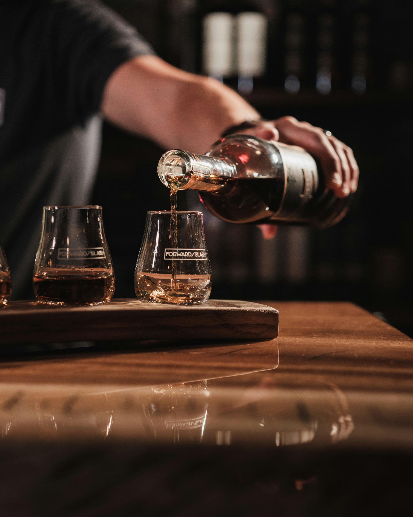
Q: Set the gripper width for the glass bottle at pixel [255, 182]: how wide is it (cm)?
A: Around 8cm across.
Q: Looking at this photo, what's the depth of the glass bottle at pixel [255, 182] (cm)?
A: Roughly 76cm.
